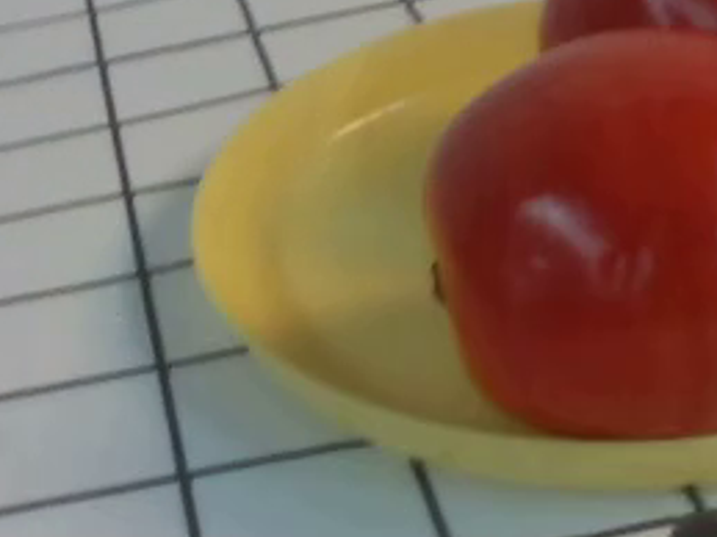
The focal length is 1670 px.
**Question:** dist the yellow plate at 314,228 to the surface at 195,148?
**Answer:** ~0.062 m.

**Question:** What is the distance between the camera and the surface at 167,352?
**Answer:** ~0.385 m.

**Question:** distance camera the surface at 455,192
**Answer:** ~0.313 m.

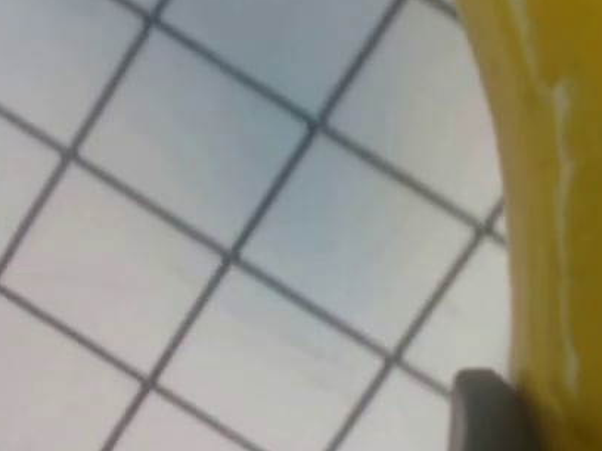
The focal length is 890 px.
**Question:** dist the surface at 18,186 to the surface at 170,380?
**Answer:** ~0.069 m.

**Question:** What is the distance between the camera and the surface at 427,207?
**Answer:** ~0.237 m.

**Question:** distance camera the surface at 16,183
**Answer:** ~0.252 m.

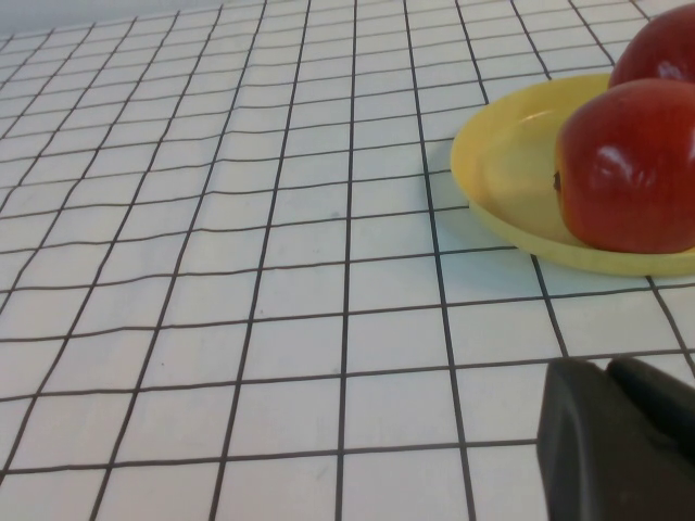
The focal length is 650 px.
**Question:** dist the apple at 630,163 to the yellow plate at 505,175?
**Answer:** ~0.120 m.

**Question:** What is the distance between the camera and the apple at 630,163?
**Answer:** ~0.270 m.

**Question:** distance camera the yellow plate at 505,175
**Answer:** ~0.387 m.

